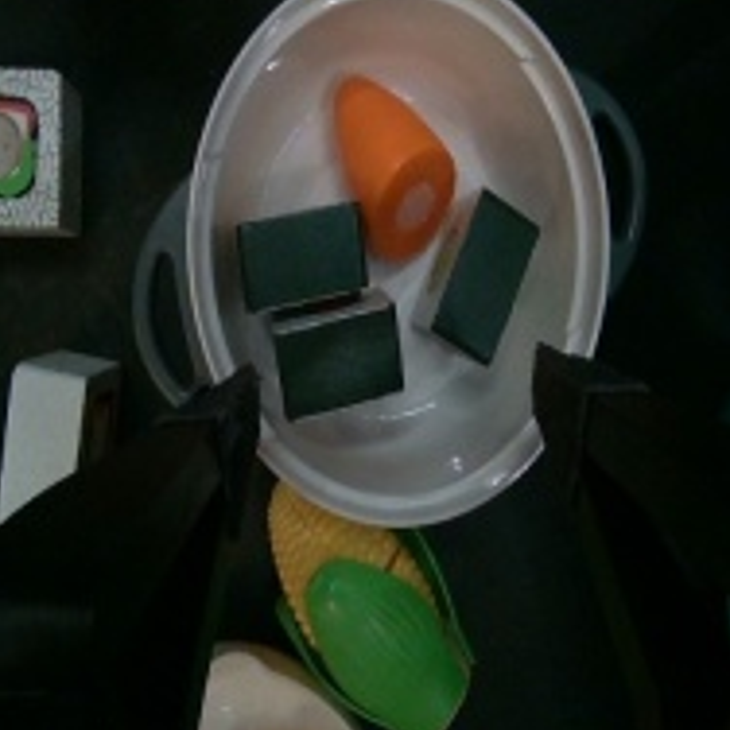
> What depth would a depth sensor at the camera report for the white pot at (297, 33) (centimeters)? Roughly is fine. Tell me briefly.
Maybe 16 cm.
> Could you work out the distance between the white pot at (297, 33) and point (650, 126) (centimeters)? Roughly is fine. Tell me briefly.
Around 14 cm.
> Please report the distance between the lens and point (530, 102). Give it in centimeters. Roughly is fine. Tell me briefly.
Maybe 18 cm.
